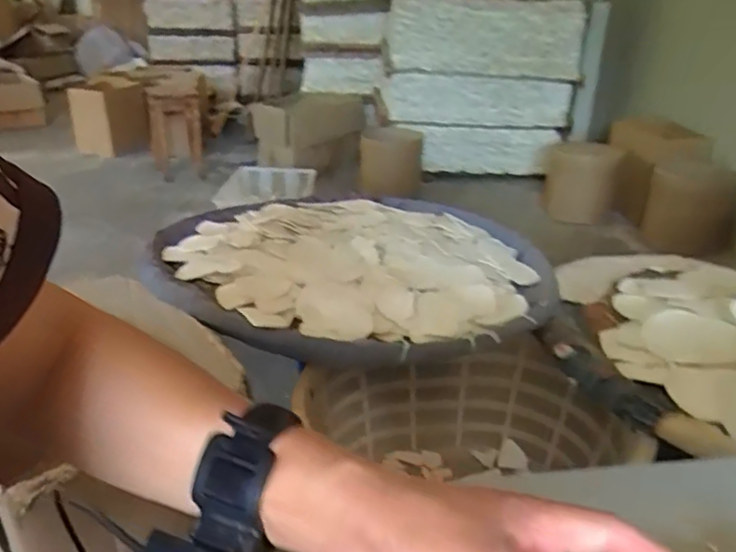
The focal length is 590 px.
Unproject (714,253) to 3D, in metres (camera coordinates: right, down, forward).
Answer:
(1.240, -0.082, 2.146)

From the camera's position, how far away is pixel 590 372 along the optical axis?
979 mm

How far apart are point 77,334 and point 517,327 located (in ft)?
2.936

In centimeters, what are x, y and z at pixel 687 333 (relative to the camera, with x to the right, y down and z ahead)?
(55.6, 10.0, 104.0)

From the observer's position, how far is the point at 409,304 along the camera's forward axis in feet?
3.819

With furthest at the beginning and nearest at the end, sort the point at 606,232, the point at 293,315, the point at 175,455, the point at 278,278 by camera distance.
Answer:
the point at 606,232 → the point at 278,278 → the point at 293,315 → the point at 175,455

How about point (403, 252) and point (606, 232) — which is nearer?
point (403, 252)

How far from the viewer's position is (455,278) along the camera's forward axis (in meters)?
1.231

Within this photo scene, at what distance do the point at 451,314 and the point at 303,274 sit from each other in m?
0.323

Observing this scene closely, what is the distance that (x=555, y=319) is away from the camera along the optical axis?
1.157 metres

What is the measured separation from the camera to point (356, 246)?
4.758 ft

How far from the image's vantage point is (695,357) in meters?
0.994

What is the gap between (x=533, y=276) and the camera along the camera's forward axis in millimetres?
1288

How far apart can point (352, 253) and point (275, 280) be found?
0.256m

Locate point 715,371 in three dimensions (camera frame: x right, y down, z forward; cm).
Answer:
(55.6, 15.3, 96.0)

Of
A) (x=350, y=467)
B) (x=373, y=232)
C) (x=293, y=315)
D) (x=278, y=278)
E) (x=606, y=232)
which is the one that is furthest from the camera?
(x=606, y=232)

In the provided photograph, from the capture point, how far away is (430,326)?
1089mm

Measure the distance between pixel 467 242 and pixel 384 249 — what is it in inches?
9.61

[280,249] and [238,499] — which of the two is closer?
[238,499]

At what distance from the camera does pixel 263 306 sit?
3.686 ft

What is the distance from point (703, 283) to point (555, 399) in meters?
0.441
